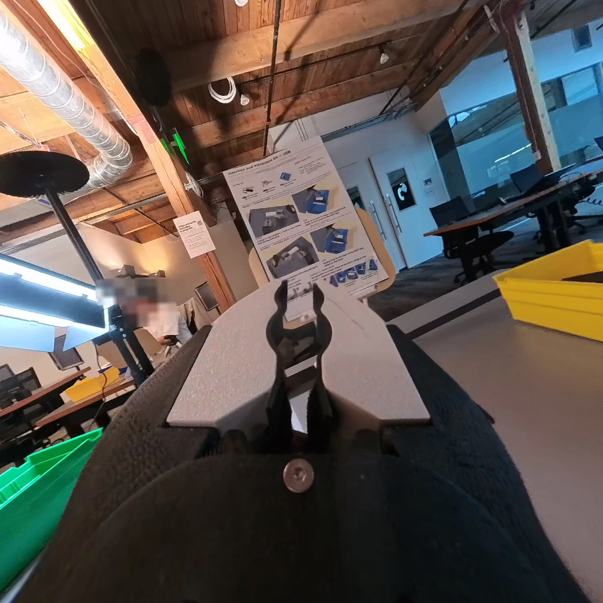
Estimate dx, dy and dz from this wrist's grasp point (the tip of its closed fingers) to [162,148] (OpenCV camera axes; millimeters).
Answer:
(-1408, -1546, 2427)

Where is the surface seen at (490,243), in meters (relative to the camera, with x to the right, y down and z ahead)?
(1.975, -0.602, 2.644)

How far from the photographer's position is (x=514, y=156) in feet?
16.098

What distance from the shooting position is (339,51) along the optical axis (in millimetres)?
3481

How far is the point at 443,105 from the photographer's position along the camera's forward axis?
4593mm

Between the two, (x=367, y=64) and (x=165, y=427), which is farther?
(x=367, y=64)

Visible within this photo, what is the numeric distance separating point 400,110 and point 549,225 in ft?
11.728

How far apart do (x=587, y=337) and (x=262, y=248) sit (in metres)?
0.634

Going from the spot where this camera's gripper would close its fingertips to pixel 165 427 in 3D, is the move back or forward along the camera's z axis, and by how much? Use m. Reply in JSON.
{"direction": "back", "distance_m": 0.082}

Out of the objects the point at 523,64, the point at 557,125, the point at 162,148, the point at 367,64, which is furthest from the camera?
the point at 557,125

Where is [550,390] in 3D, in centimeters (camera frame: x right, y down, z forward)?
(33.4, 12.0, 34.0)

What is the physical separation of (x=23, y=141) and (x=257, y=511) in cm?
390.4

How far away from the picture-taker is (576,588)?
0.130ft

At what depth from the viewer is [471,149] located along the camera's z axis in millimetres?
4835

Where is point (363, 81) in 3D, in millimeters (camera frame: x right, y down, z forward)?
(1036, -3692, 4246)

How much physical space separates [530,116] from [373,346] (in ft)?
17.430

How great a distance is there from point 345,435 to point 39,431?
2596 millimetres

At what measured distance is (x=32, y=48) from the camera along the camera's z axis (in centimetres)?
145.7

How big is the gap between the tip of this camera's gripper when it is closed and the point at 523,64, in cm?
537.0

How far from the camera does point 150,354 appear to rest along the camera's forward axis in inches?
71.95

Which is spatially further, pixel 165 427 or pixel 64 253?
pixel 64 253

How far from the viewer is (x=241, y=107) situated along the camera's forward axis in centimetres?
378.4

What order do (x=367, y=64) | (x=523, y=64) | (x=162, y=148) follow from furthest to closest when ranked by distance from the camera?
1. (x=367, y=64)
2. (x=523, y=64)
3. (x=162, y=148)

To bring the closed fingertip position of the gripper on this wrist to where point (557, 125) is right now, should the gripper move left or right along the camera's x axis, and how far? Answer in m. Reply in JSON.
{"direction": "right", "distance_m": 4.993}

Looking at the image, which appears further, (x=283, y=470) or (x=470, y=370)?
(x=470, y=370)

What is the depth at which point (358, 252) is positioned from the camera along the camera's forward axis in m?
0.650

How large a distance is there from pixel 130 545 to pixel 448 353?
583 millimetres
